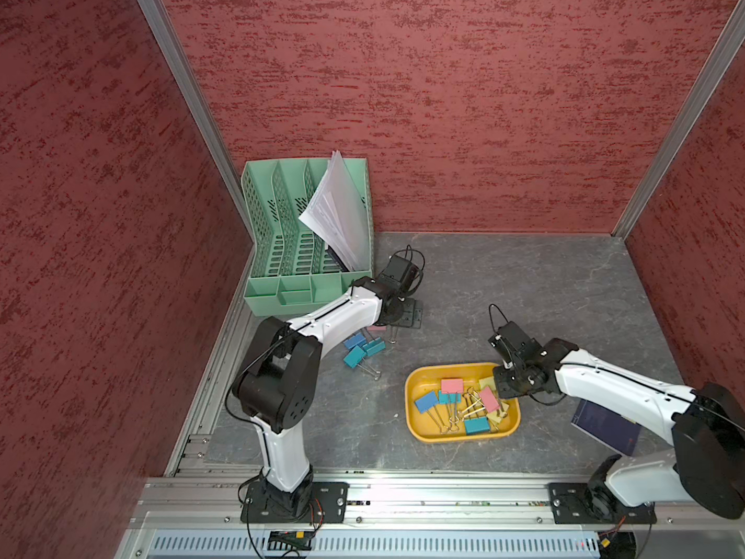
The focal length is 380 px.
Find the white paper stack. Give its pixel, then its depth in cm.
(338, 207), 95.0 cm
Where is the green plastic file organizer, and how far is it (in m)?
(291, 262), 1.134 m
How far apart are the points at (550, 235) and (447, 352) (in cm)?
55.7
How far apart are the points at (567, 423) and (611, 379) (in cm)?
38.3
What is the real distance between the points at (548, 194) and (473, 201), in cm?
22.7
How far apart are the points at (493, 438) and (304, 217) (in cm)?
66.5
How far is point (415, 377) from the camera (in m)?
0.864
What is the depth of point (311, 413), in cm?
87.4
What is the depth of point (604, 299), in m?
1.082
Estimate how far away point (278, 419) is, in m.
0.488
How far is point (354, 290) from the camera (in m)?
0.661
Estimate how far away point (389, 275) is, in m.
0.753
